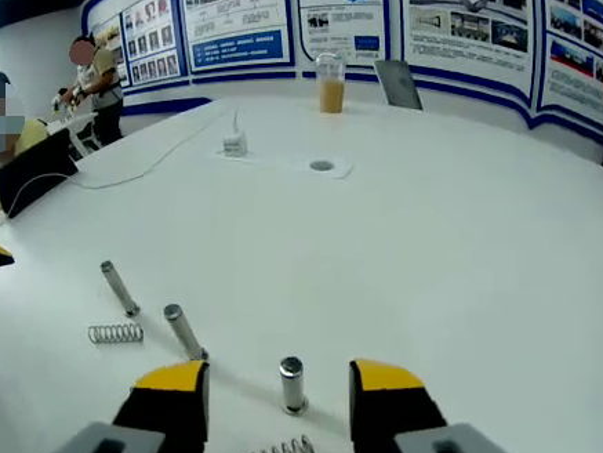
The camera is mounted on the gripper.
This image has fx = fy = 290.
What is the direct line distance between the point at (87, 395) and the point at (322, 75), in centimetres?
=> 83.5
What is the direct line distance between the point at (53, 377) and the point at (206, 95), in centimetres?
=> 296.8
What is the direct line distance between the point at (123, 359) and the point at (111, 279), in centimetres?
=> 6.7
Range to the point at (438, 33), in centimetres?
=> 146.6
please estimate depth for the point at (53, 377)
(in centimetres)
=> 15.3
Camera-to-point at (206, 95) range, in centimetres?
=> 262.7
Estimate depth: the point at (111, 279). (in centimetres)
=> 19.7
